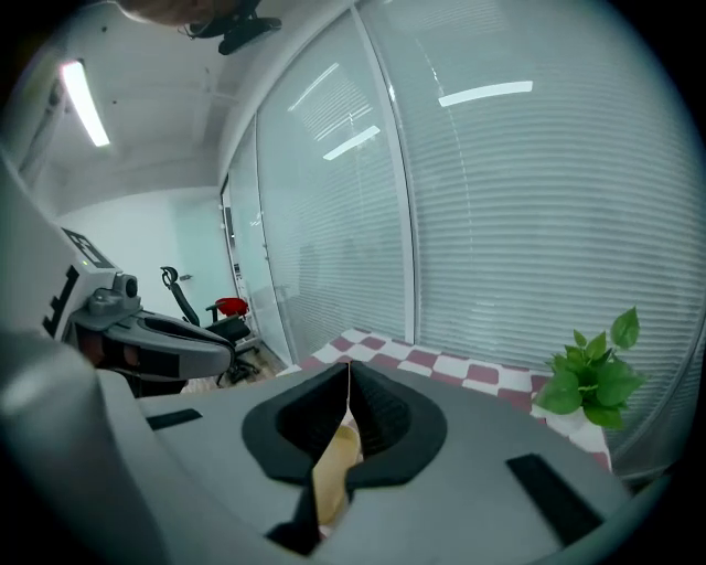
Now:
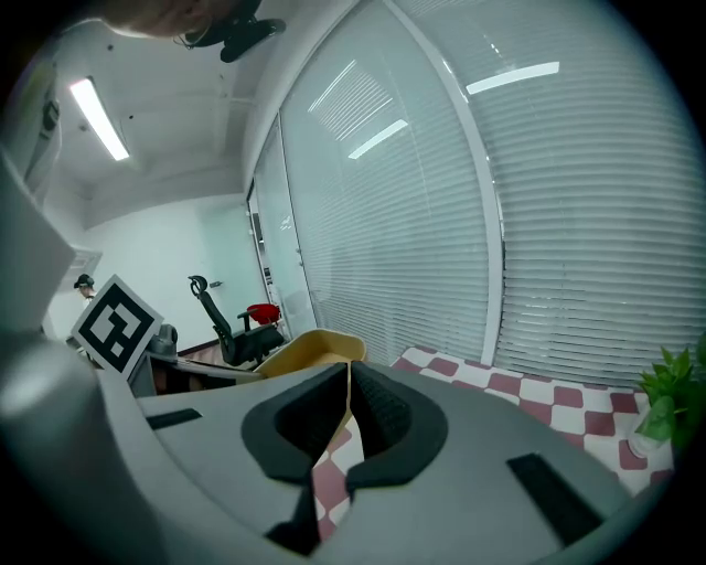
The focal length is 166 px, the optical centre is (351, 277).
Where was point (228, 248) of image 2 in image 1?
[200, 241]
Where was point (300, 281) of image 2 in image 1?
[266, 277]
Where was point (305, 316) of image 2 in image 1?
[271, 310]
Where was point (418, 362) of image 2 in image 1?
[353, 339]
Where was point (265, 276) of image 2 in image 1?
[235, 271]
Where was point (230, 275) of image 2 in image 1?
[199, 268]
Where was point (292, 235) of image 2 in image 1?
[260, 231]
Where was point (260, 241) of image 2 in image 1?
[231, 235]
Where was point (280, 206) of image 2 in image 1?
[252, 202]
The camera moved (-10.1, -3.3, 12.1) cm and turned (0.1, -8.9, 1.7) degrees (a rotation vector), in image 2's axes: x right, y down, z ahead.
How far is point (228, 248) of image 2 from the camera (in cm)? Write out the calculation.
Match in image 1: (200, 241)
Lens distortion: too large to triangulate
Estimated depth: about 226.2 cm
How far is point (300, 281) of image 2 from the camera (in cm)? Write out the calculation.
Match in image 1: (266, 277)
Lens distortion: small
With the camera's turn undone = (266, 277) rotated by (-0.1, 8.9, -1.7) degrees = (296, 279)
Disparity in x = 296 - 300 = -4 px, too small to triangulate
Estimated depth: about 123.2 cm
